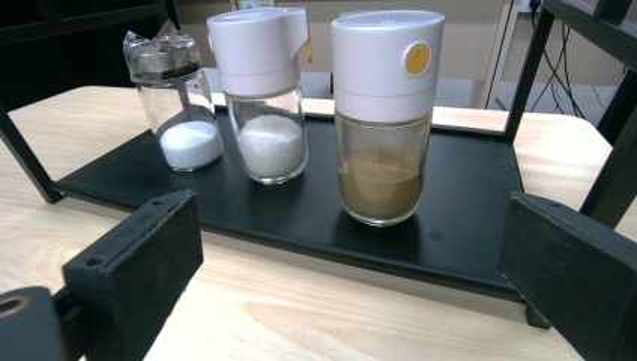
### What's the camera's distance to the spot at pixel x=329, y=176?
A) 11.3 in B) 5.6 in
A) 11.3 in

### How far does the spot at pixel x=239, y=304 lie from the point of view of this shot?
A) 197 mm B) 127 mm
A) 197 mm

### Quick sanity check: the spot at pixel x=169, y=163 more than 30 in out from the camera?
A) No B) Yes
A) No

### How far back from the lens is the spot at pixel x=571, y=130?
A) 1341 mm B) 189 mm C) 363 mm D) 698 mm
C) 363 mm

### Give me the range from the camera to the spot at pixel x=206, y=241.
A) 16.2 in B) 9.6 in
B) 9.6 in

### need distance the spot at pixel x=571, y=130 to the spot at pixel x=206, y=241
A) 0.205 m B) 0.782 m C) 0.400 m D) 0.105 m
C) 0.400 m

